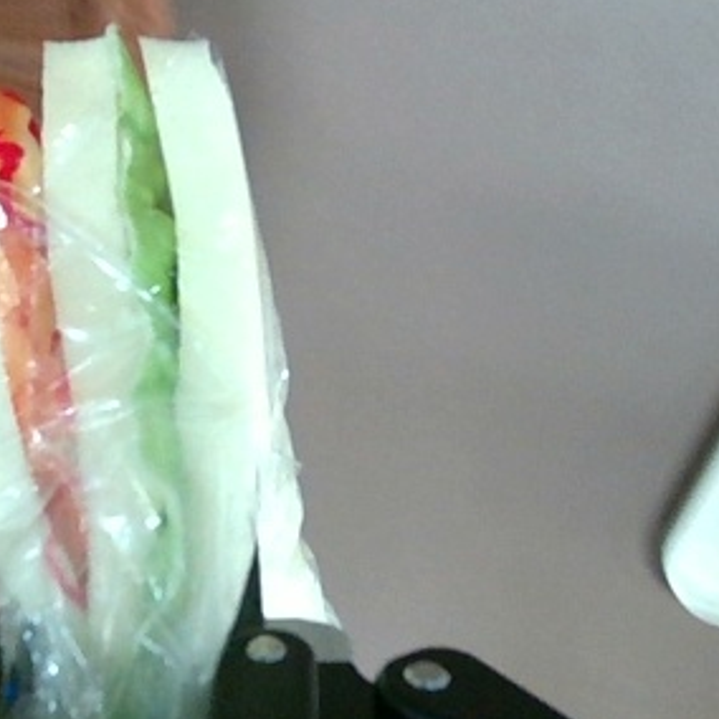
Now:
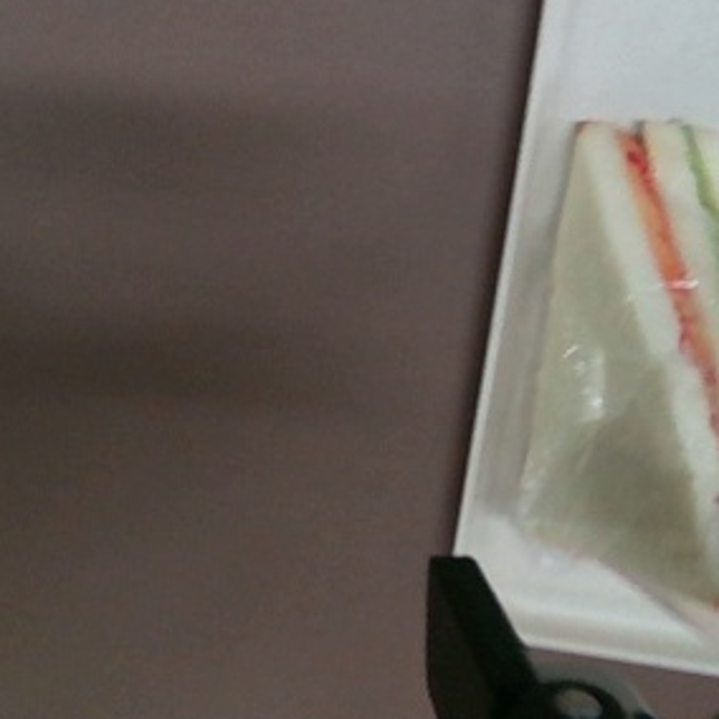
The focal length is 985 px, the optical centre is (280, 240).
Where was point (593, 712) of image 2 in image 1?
on the gripper
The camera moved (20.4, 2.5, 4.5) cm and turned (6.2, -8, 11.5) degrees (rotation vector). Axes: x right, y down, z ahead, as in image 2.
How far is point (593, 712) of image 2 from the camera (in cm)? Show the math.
In image 1: it moves with the camera, so can't triangulate
Depth ≈ 10.3 cm
